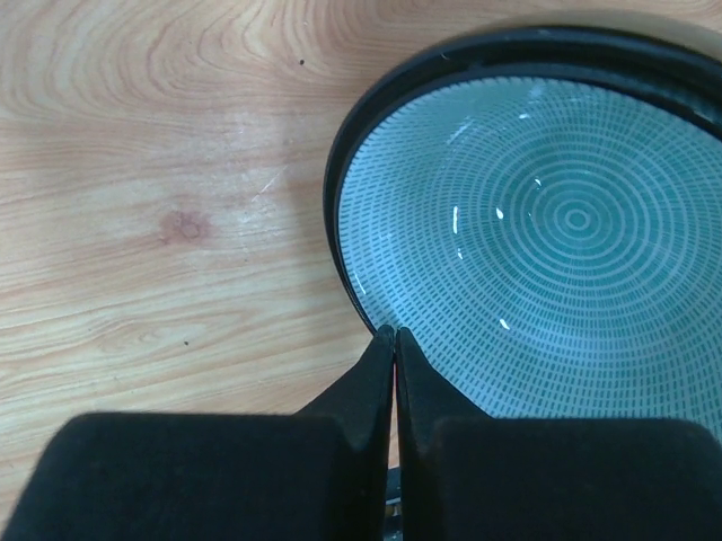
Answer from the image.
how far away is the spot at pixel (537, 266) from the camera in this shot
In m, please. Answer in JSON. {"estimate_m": 0.143}
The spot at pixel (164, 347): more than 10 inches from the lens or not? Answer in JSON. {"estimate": false}
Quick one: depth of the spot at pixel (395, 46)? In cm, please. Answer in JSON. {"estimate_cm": 15.2}
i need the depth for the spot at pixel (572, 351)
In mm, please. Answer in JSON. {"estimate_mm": 142}
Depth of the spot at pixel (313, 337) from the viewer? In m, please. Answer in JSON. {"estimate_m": 0.181}
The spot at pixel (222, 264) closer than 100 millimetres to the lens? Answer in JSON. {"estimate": false}
